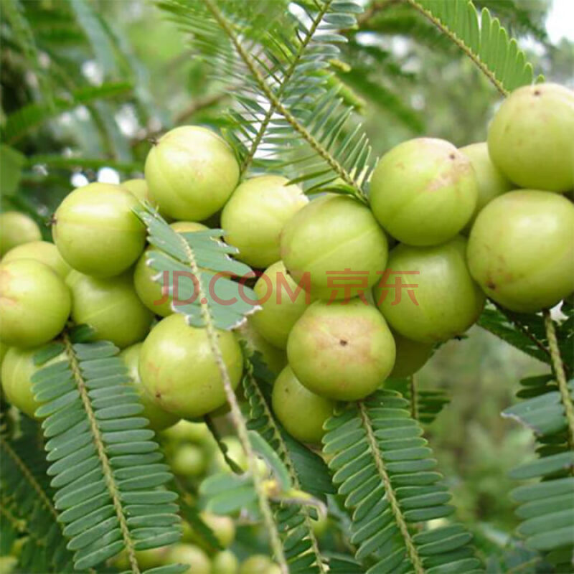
spatial distance the green gooseberry fruit seen at (341, 350) to the spot at (176, 290) = 5 cm
spatial distance the spot at (81, 393) to the spot at (521, 188) = 13 cm
the spot at (521, 188) camera depth = 27 cm
closer to viewer the spot at (81, 393) vs the spot at (176, 290) = the spot at (176, 290)
the spot at (327, 99) distance from viewpoint = 29 cm
the green gooseberry fruit seen at (341, 350) depth estimate = 27 cm
